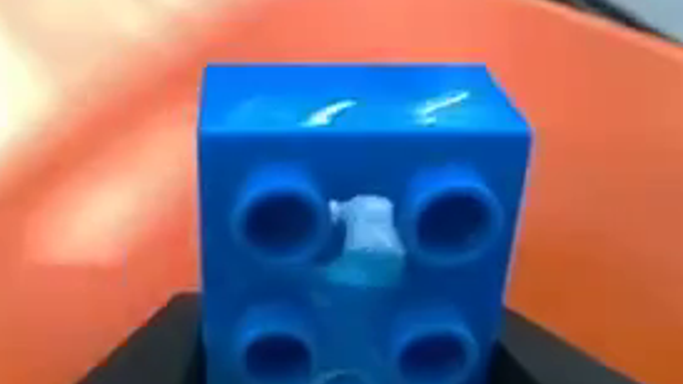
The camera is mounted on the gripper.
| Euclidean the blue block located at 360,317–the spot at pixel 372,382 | 0.8 cm. |
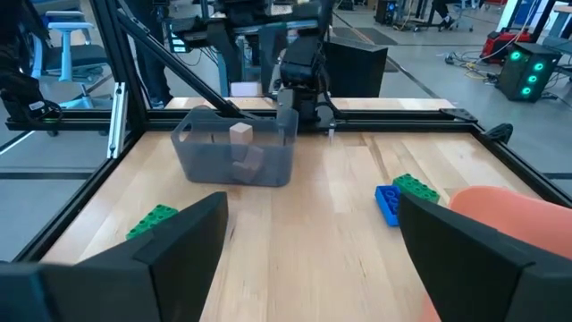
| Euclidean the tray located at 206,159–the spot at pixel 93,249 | 18.6 cm. |
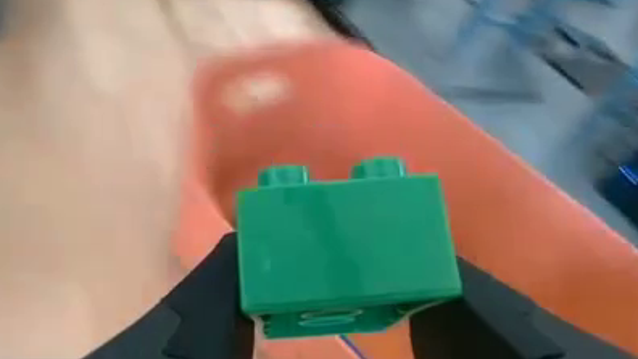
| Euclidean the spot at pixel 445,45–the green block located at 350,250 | 349.4 cm. |
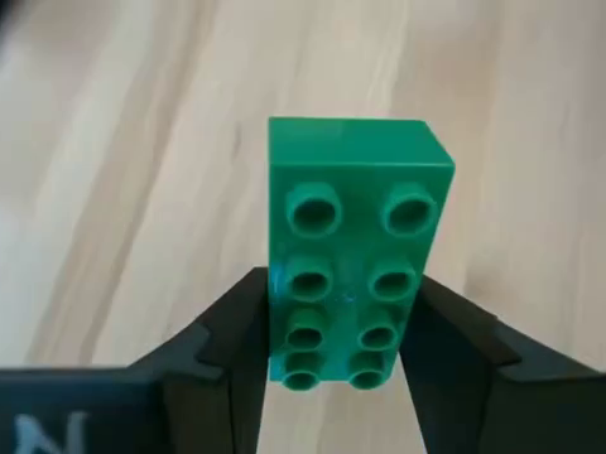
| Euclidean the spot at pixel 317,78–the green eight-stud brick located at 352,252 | 14.7 cm. |
